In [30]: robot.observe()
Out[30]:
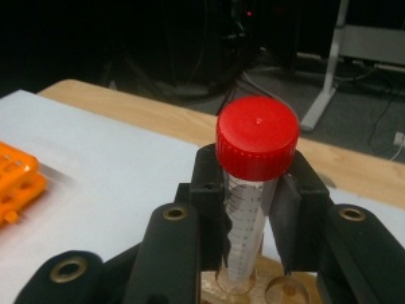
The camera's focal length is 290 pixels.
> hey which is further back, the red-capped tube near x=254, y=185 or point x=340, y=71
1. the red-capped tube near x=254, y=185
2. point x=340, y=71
2.
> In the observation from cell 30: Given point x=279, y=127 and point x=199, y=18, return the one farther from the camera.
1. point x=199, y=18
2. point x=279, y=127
1.
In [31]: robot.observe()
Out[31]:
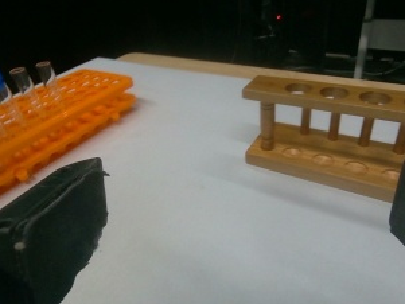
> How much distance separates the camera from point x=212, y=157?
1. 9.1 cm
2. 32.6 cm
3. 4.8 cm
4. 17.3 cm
2.
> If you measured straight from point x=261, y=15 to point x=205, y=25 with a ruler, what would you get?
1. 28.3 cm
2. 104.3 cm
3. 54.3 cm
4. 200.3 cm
3.
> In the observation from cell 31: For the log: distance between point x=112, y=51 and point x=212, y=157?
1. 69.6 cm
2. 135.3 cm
2.
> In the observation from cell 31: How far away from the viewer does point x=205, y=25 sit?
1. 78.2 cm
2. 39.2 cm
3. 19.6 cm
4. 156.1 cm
4.
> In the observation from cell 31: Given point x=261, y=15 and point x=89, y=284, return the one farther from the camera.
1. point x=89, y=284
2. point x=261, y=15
2.
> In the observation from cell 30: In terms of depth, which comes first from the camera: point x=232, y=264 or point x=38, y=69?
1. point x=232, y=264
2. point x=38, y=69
1.
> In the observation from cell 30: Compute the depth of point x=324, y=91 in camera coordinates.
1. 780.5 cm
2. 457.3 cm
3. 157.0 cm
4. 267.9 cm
3.
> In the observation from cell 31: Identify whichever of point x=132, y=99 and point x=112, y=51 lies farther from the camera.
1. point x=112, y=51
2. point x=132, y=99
1.
